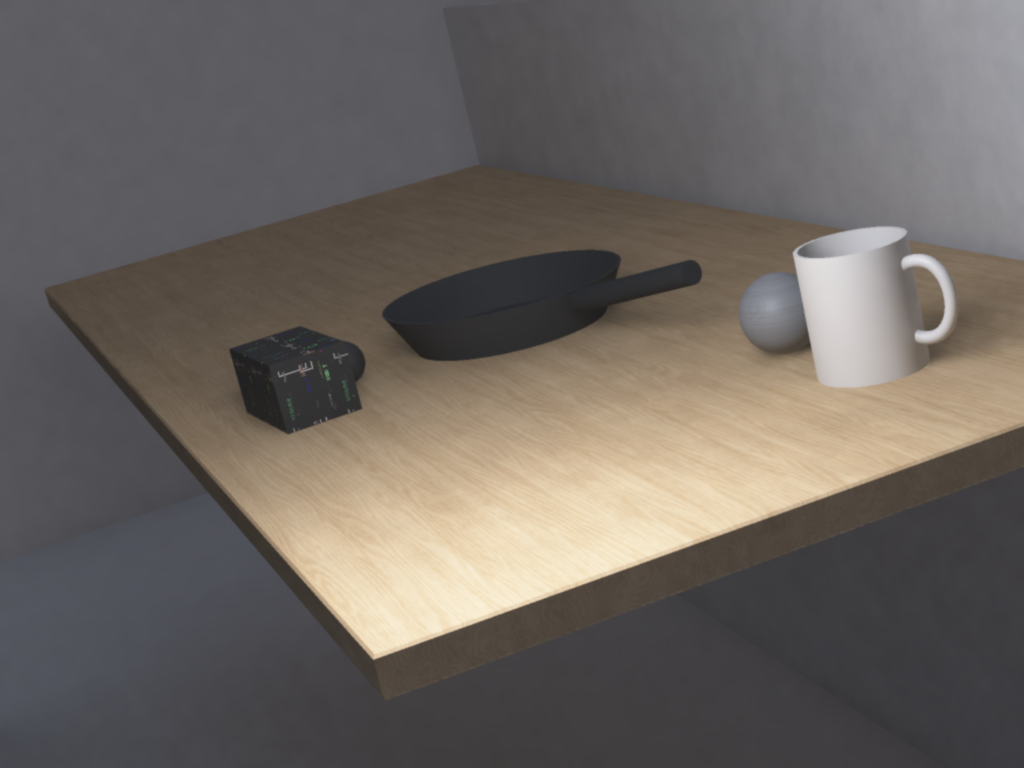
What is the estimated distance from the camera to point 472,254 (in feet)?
7.444

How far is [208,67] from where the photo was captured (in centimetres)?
374.9

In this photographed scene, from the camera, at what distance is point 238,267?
8.477ft

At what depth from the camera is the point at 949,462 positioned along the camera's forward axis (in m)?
1.215

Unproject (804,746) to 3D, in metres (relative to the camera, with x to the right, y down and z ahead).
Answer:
(0.348, 0.431, 2.222)

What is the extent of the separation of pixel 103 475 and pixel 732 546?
2.804 metres

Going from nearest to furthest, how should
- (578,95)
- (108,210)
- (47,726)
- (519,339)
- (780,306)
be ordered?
(780,306)
(519,339)
(578,95)
(47,726)
(108,210)

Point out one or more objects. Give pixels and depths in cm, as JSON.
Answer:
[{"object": "pan", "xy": [519, 291], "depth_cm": 192.6}, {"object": "ball", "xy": [774, 314], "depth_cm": 148.5}]

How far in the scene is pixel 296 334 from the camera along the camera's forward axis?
1.728 metres

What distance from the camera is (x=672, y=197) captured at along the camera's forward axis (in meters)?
2.333

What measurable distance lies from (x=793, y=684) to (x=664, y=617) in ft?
1.115

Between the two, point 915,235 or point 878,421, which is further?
point 915,235

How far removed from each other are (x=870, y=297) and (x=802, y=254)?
78mm

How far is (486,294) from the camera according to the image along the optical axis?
1928mm

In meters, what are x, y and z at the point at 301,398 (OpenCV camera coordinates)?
(-0.185, 0.013, 1.643)

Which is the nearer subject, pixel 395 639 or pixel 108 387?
pixel 395 639

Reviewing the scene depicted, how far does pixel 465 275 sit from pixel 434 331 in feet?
0.668

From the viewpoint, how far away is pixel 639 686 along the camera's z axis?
8.167 feet
